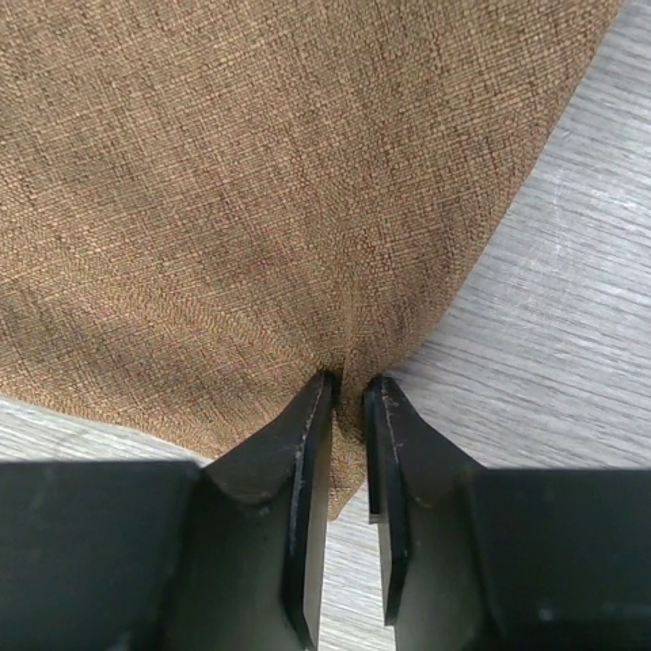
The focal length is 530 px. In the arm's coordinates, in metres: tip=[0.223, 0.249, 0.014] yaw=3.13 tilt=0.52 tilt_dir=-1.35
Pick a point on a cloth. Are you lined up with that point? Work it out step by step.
Cloth: at (198, 204)
Spot straight below the gripper: (351, 388)
Error right in the image ≈ -0.038 m
Error up in the image ≈ 0.051 m
Image right, in the arm's axes = (cos(yaw), sin(yaw)) = (cos(3.13), sin(3.13)) = (-1.000, 0.012)
Image up, in the arm's axes = (-sin(yaw), cos(yaw)) = (-0.012, -1.000)
Move = error right × image right + error up × image up = -0.038 × (-1.000, 0.012) + 0.051 × (-0.012, -1.000) = (0.037, -0.051) m
New position = tip + move = (0.223, 0.249) + (0.037, -0.051) = (0.260, 0.198) m
Length of the move = √(0.037² + (-0.051)²) = 0.063 m
Lined up (within 0.02 m)? 0.063 ≥ 0.02, so no
